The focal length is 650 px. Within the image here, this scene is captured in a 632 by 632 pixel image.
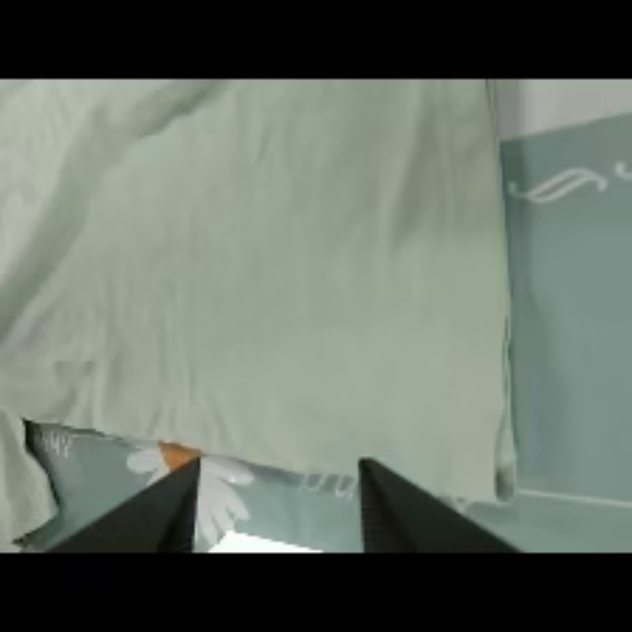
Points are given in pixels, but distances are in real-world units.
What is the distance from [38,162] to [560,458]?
35.8 cm

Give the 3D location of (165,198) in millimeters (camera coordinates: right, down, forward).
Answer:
(-60, -84, 357)

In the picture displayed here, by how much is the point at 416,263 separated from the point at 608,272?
0.073 m

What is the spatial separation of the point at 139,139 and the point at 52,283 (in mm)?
140

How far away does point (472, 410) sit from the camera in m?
0.262

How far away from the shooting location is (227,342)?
0.349 meters

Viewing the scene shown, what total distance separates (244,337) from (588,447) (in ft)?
0.563

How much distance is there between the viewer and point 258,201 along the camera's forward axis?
0.315 metres

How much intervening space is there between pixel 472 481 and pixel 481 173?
12.3 centimetres

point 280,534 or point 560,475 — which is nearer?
point 560,475

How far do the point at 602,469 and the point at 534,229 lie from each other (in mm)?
90

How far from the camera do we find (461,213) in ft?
0.818

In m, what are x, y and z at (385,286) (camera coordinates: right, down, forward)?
(0.048, -0.028, 0.279)

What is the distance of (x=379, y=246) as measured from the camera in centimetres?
27.7

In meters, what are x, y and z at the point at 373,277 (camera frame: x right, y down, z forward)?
(0.043, -0.032, 0.282)

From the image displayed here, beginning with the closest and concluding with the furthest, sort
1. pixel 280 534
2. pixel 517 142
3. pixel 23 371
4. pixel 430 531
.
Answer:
pixel 430 531, pixel 517 142, pixel 280 534, pixel 23 371

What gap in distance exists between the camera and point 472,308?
254 mm

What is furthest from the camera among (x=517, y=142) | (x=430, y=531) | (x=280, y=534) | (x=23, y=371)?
(x=23, y=371)

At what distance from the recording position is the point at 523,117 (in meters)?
0.228

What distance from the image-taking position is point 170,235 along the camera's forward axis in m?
0.360

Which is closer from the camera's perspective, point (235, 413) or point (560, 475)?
point (560, 475)

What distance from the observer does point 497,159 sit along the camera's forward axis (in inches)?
9.30
